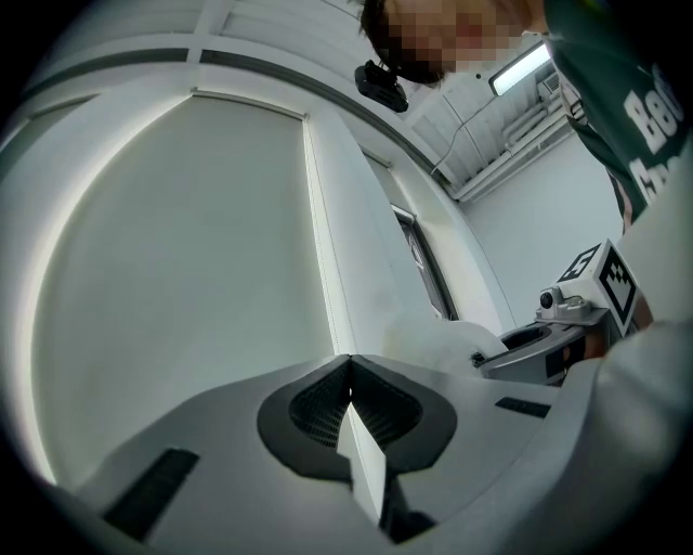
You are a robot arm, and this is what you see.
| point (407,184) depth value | 45.4 inches |
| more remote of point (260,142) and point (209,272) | Point (260,142) |
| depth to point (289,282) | 14.0 inches |
